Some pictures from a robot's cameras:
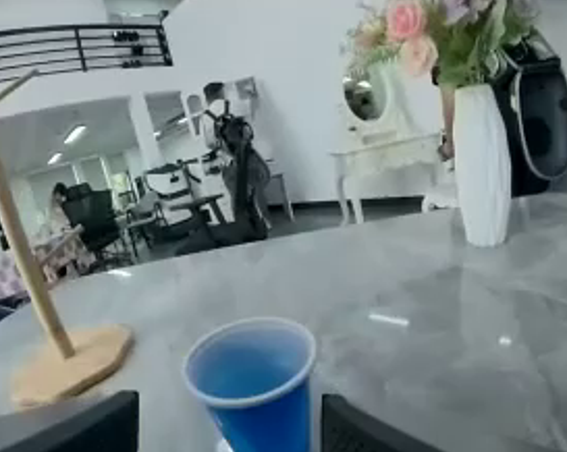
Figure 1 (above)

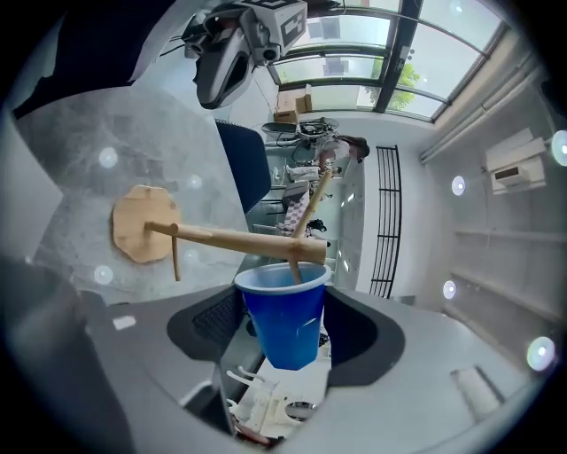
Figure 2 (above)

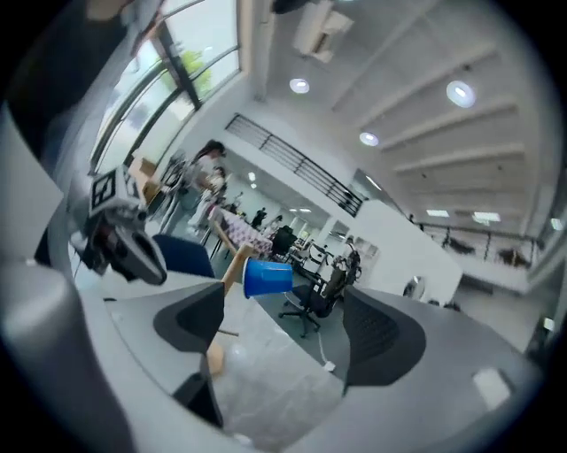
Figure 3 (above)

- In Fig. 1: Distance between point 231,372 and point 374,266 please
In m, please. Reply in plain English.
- Roughly 0.30 metres.
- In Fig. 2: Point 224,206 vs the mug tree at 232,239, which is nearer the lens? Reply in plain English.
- the mug tree at 232,239
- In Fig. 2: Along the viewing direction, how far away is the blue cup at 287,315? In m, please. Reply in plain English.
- I'd estimate 0.08 metres.
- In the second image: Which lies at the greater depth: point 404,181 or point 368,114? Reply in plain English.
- I'd go with point 404,181.
